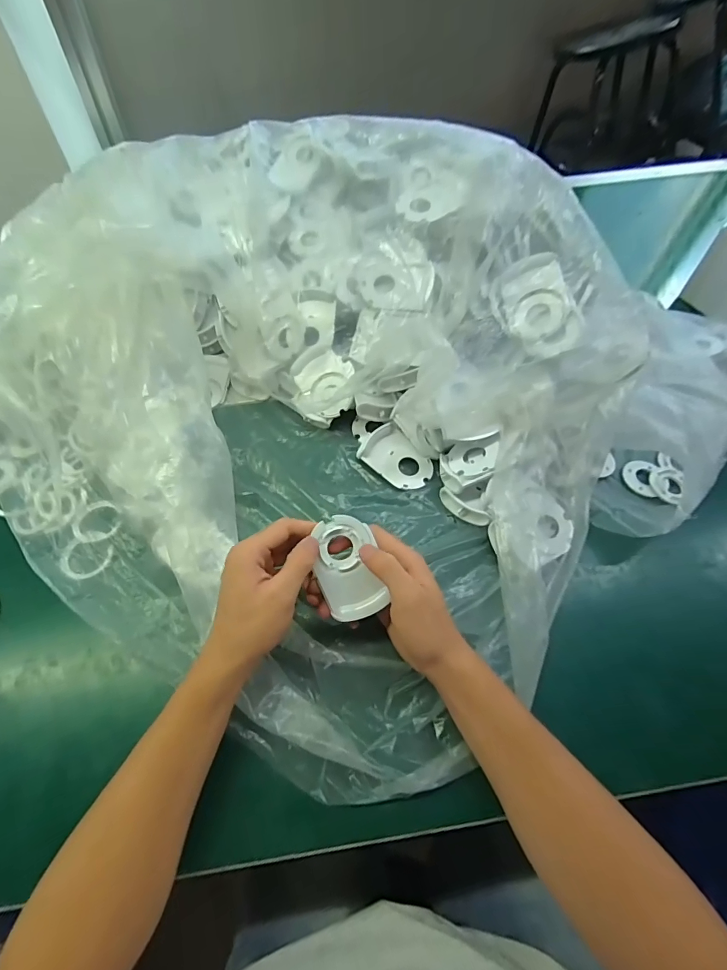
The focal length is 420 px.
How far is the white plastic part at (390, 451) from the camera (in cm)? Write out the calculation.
Endpoints: (369, 433), (422, 487)
True size ≈ 8.5 cm
Size in the image = √((422 - 369)² + (487 - 433)²) = 76 px
Distance = focal length × true size / size in the image = 420 × 8.5 / 76 = 47.0 cm
